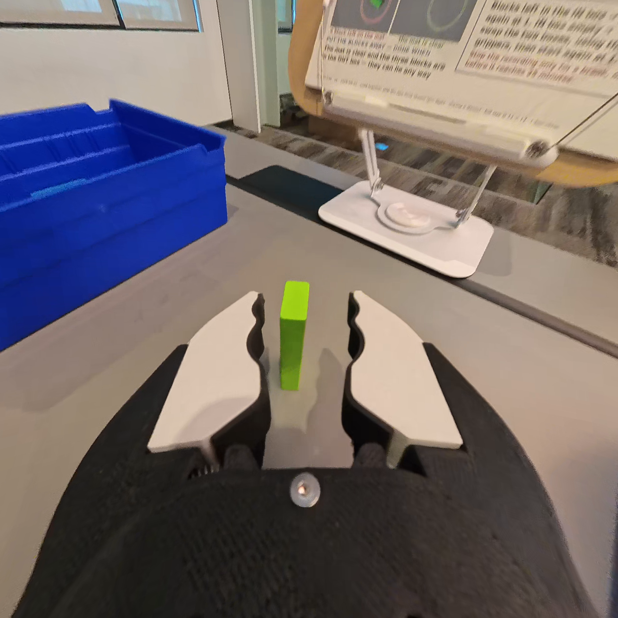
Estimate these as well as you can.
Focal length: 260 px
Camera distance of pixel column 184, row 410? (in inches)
Approx. 3 in
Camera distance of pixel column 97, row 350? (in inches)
Approx. 9 in
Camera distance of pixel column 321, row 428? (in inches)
Approx. 7 in
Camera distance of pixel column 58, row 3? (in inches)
Approx. 68 in
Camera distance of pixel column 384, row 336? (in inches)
Approx. 4 in
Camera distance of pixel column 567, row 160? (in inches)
Approx. 8 in
